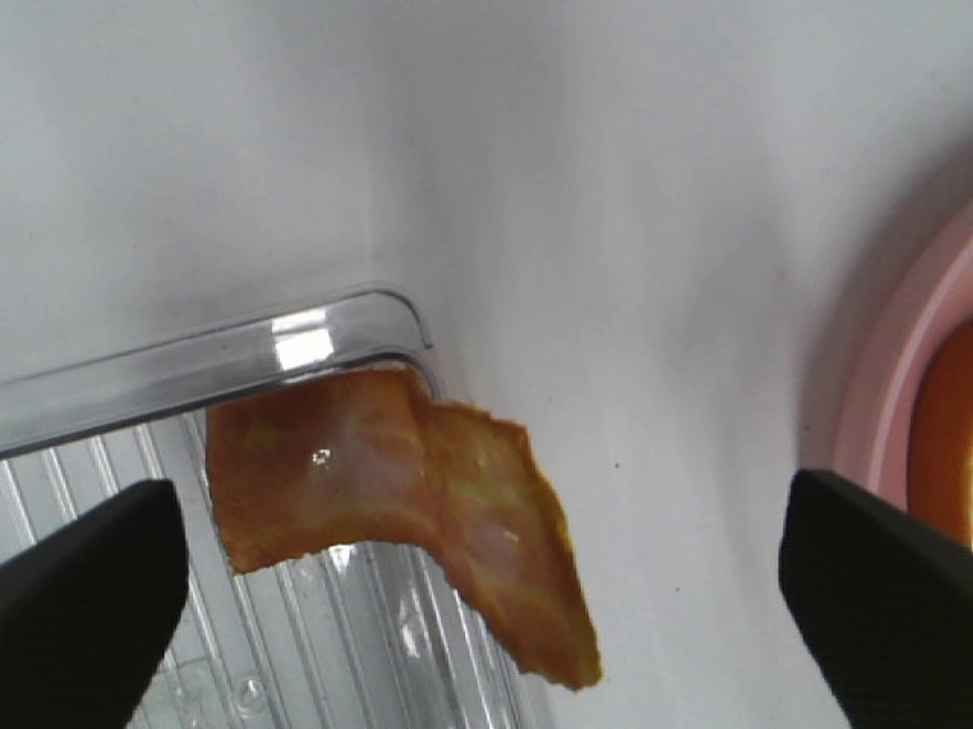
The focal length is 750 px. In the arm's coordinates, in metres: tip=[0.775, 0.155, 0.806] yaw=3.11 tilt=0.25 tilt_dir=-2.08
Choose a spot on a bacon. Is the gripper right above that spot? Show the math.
Bacon: at (339, 459)
Where the gripper would land: (483, 528)
Offset right in the picture: about -0.026 m
Offset up in the picture: about -0.011 m (as if seen from straight overhead; perspective puts the point's pixel above the landing spot)
Picture right, in the arm's axes = (cos(yaw), sin(yaw)) = (cos(3.11), sin(3.11)) = (-1.000, 0.032)
Picture up, in the arm's axes = (-sin(yaw), cos(yaw)) = (-0.032, -1.000)
Move = offset right * picture right + offset up * picture up = -0.026 * (-1.000, 0.032) + (-0.011) * (-0.032, -1.000) = (0.026, 0.010) m
Target = tip + move = (0.775, 0.155) + (0.026, 0.010) = (0.801, 0.165) m
Length of the move = sqrt(0.026^2 + 0.010^2) = 0.028 m
Lined up (within 0.02 m)? 0.028 >= 0.02, so no
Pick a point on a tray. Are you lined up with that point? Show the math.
Tray: at (342, 637)
Where the gripper would land: (483, 528)
Offset right in the picture: about -0.025 m
Offset up in the picture: about -0.061 m
Picture right, in the arm's axes = (cos(yaw), sin(yaw)) = (cos(3.11), sin(3.11)) = (-1.000, 0.032)
Picture up, in the arm's axes = (-sin(yaw), cos(yaw)) = (-0.032, -1.000)
Move = offset right * picture right + offset up * picture up = -0.025 * (-1.000, 0.032) + (-0.061) * (-0.032, -1.000) = (0.027, 0.060) m
Target = tip + move = (0.775, 0.155) + (0.027, 0.060) = (0.802, 0.215) m
Length of the move = sqrt(0.027^2 + 0.060^2) = 0.066 m
Lined up (within 0.02 m)? 0.066 >= 0.02, so no
